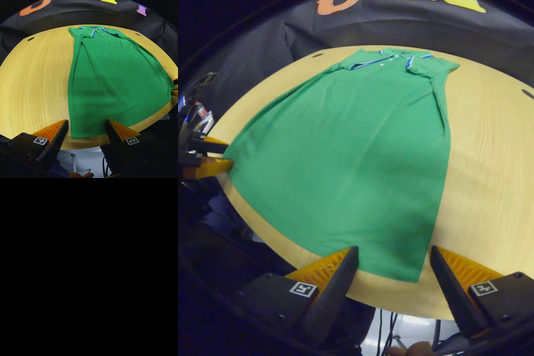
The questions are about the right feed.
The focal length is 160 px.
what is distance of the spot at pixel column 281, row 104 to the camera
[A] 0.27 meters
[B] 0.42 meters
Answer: [A] 0.27 meters
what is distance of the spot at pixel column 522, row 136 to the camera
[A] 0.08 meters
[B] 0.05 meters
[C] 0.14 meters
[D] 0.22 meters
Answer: [C] 0.14 meters
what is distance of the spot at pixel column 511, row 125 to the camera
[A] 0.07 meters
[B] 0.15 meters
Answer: [B] 0.15 meters
